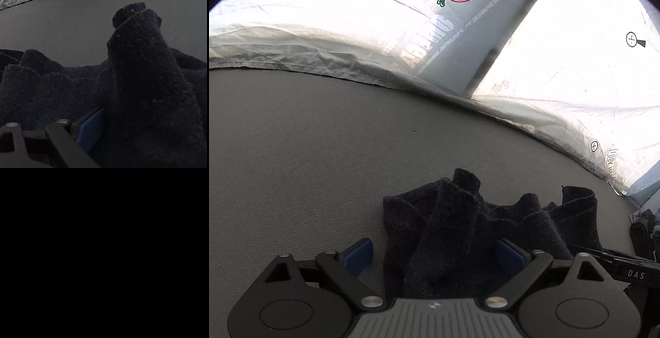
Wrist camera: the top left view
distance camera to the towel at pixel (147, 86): 120mm
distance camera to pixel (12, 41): 379mm
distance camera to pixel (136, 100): 124mm
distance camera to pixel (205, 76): 145mm
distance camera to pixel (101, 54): 245mm
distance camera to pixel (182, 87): 117mm
